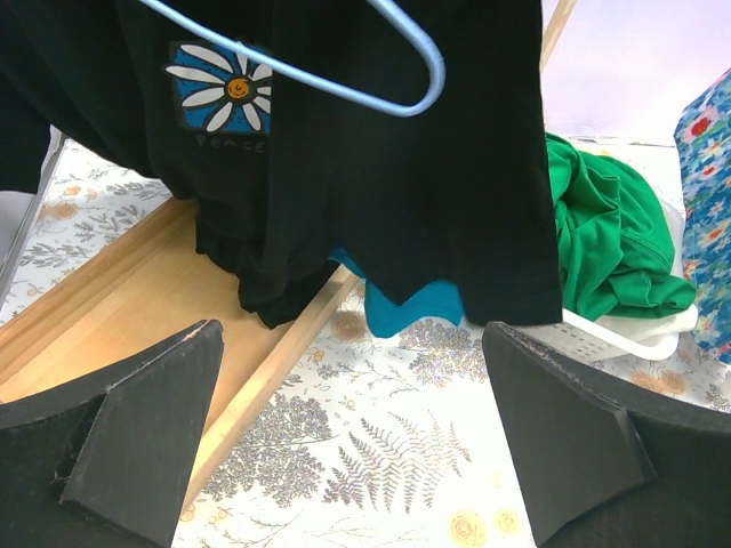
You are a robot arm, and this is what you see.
- the green cloth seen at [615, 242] forward separation from fingertips along the tool axis: 217 mm
- the green cloth left or right of hand: right
